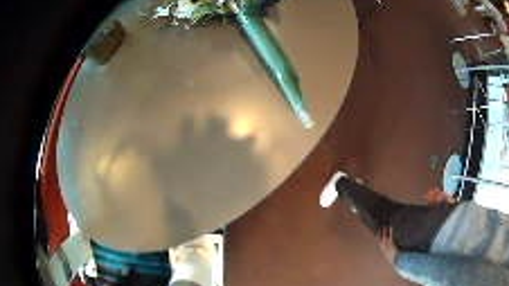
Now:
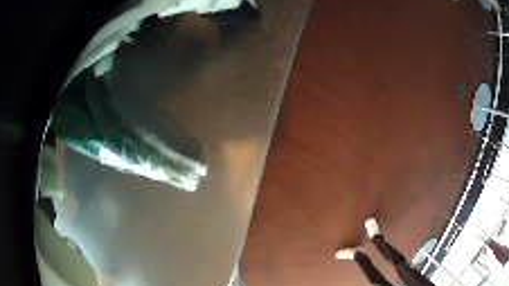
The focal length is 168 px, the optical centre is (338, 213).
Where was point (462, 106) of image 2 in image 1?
[435, 173]
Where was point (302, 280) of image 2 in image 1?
out of view
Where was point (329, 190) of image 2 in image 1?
[318, 226]
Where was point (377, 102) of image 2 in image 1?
[364, 163]
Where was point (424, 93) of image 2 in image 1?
[401, 160]
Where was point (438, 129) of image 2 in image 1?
[412, 190]
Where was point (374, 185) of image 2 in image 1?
[356, 230]
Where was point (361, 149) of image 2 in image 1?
hidden
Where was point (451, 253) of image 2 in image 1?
out of view
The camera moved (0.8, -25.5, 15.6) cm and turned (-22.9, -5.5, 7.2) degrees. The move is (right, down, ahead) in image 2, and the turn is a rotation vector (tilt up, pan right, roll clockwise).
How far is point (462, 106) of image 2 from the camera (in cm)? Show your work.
In image 1: (435, 173)
Lens distortion: too large to triangulate
Estimated depth ~ 125.4 cm
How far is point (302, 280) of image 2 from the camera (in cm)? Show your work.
In image 1: out of view, so can't triangulate
Estimated depth ~ 148.8 cm
